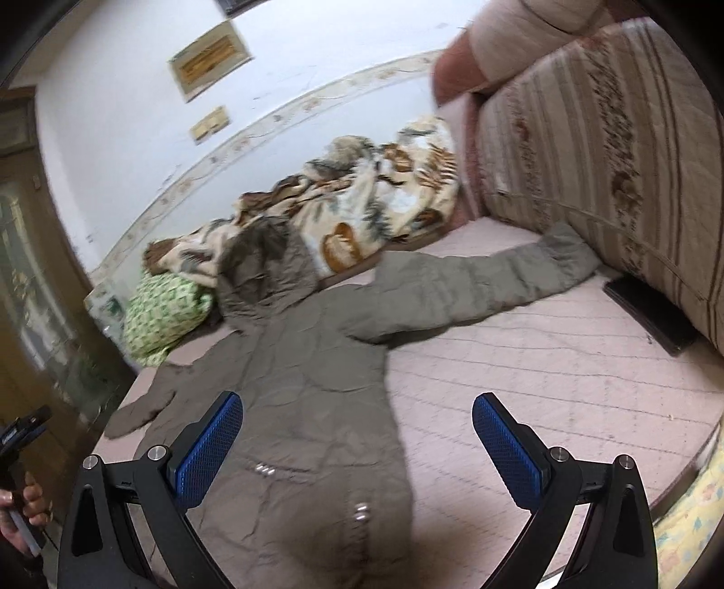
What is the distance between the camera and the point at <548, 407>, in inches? About 8.1 inches.
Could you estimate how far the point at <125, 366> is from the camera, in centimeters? About 103.3 centimeters.
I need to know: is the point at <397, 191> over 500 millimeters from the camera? Yep.
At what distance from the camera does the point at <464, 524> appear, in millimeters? About 161 millimeters.
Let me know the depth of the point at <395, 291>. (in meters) About 0.404 meters.
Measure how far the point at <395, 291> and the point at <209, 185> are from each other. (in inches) About 36.9 inches.
